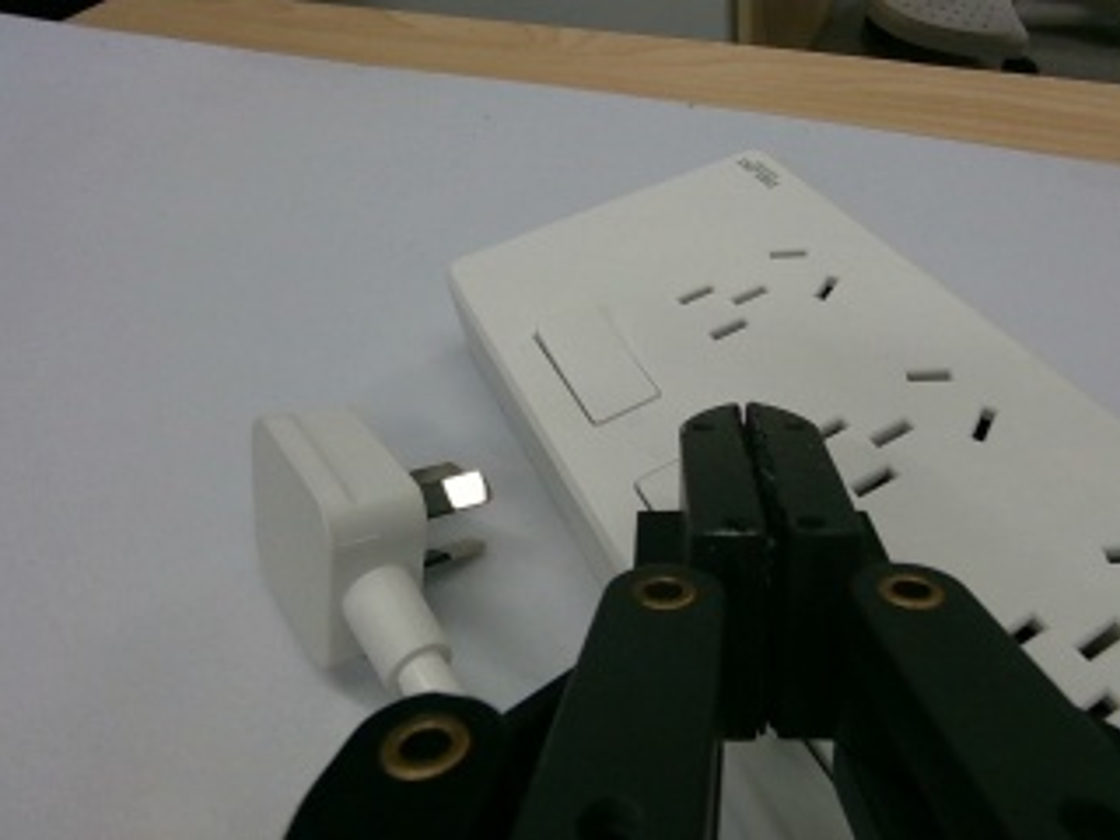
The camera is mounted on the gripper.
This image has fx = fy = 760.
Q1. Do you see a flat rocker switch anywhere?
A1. Yes

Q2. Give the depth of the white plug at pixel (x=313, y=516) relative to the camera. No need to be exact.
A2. 11 centimetres

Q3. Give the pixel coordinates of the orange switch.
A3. Not in the image

